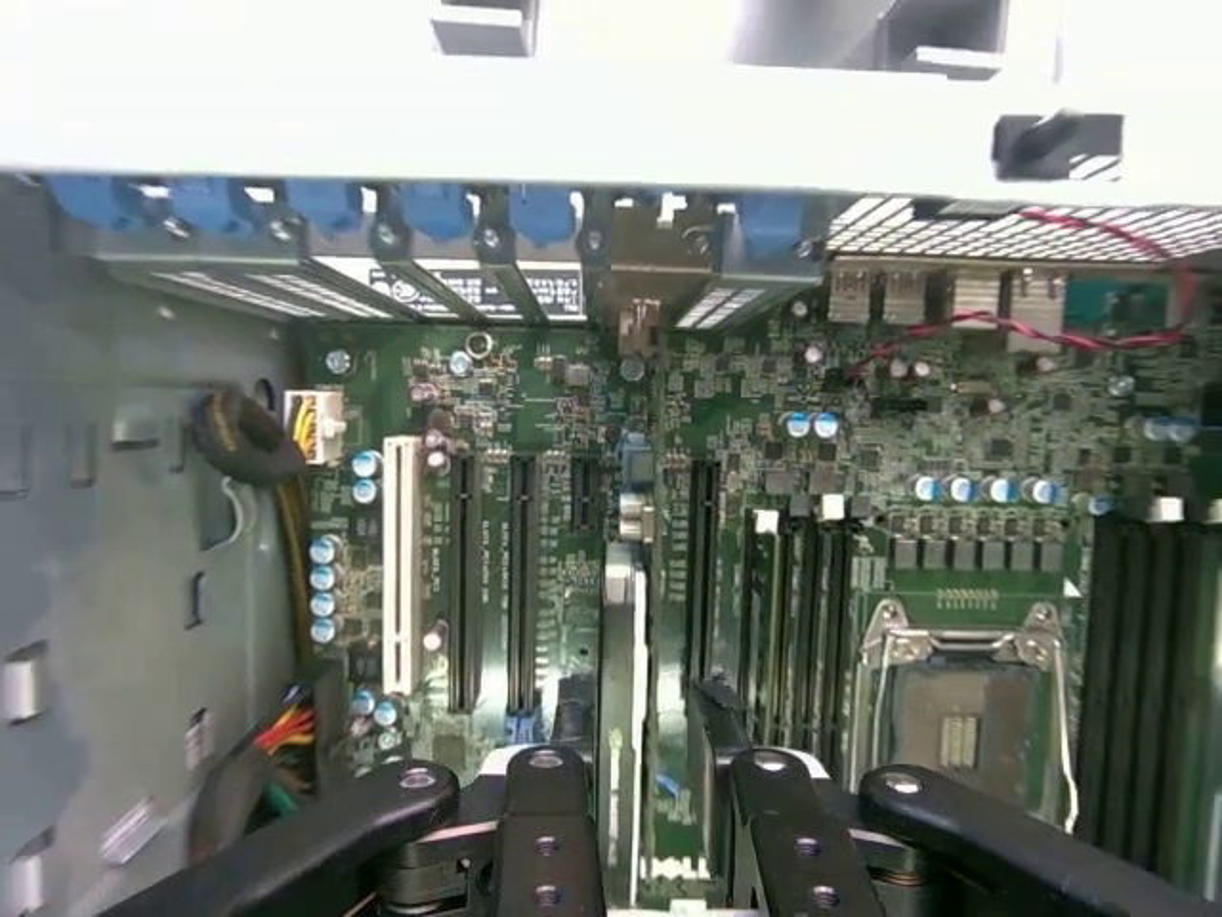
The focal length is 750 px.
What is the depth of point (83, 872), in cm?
15.9
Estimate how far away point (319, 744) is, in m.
0.242
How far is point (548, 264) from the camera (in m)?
0.152
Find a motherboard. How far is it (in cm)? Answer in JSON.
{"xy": [850, 526], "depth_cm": 24.8}
